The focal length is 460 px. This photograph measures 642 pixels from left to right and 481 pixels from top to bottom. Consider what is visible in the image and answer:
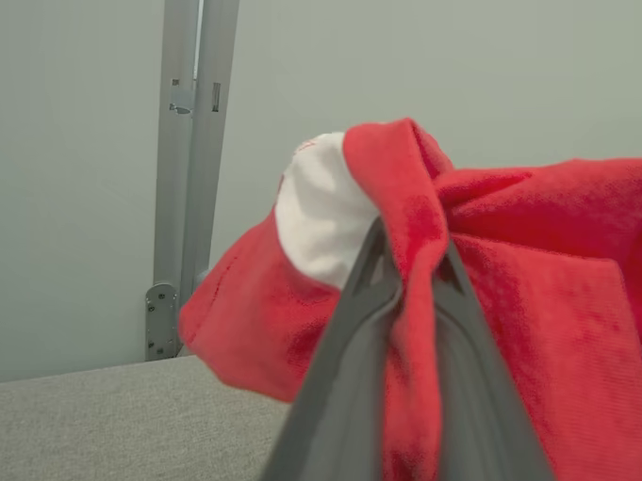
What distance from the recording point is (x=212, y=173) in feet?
1.927

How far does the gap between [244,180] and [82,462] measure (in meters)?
0.375

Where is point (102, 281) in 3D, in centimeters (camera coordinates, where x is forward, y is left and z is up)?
(59.9, 26.0, -4.8)

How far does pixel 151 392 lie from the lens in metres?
0.369

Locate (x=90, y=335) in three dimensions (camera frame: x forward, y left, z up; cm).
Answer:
(62.5, 28.3, -11.7)

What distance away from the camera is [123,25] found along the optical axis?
0.478 meters

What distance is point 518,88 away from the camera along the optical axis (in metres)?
0.699

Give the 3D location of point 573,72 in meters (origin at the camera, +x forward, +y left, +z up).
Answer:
(0.728, -0.441, 0.294)

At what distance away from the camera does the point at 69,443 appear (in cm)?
31.1

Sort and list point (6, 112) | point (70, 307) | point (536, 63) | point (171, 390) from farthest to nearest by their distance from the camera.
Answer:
1. point (536, 63)
2. point (70, 307)
3. point (6, 112)
4. point (171, 390)

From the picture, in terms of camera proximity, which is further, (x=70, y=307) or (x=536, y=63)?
(x=536, y=63)

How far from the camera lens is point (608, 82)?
771 mm

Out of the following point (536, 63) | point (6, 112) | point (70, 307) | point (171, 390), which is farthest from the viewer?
point (536, 63)

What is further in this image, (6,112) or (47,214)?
(47,214)

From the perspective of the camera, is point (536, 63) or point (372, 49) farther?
point (536, 63)

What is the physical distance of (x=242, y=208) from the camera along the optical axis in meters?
0.624

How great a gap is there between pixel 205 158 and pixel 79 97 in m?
0.142

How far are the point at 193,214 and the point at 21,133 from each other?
194 millimetres

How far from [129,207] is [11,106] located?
15.1 cm

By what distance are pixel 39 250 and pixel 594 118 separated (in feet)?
2.943

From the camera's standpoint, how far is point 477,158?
0.722 metres

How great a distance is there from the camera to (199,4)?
0.491 meters

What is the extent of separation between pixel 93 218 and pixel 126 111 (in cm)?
13.0
